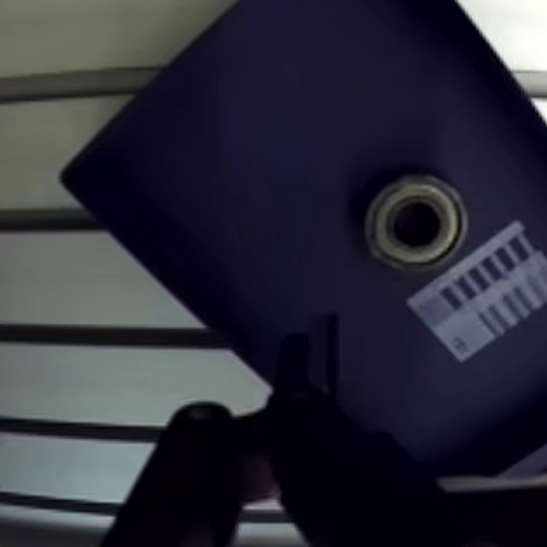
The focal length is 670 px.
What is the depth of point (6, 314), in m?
0.249
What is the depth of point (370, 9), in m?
0.202
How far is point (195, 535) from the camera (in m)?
0.098
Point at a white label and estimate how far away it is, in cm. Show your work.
Pixel: (483, 297)
Edge pixels: (434, 333), (542, 253)
Apparent size = sqrt((542 - 434)**2 + (333 - 253)**2) = 134 px
Physical size ~ 5.0 cm
Depth = focal length * physical size / apparent size = 670 * 5.0 / 134 = 25.0 cm
